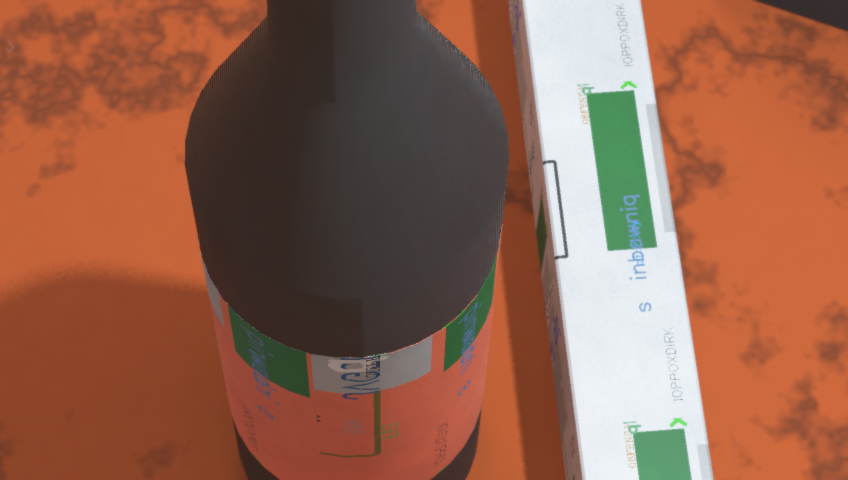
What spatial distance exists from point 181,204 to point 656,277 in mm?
162

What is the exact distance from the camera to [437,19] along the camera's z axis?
2.394 feet

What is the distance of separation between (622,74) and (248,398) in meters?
0.18

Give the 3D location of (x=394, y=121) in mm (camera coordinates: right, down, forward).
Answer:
(-6, -25, 452)

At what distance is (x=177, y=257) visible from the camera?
690 mm

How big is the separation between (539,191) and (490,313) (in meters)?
0.12

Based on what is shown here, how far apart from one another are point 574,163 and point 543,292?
1.95 inches

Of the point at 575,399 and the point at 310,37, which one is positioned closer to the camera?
the point at 310,37

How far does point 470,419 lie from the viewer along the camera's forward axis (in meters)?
0.61

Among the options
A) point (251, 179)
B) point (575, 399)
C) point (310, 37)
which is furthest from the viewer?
point (575, 399)

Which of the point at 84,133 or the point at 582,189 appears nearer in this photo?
the point at 582,189

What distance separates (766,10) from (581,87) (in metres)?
0.10

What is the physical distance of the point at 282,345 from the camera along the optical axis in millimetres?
516

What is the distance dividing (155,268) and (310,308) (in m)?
0.21

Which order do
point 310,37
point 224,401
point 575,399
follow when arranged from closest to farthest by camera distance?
point 310,37, point 575,399, point 224,401

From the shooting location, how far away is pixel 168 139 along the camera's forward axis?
0.71 meters

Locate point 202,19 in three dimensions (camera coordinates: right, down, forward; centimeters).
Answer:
(-7.6, -7.5, 72.8)

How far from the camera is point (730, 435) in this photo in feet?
2.19

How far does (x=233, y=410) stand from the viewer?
60.9 cm

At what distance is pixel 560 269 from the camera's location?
0.64 m

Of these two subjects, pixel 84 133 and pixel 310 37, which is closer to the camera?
pixel 310 37

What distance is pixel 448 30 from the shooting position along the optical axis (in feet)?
2.39

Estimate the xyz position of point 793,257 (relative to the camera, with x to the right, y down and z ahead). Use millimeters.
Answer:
(120, 6, 693)
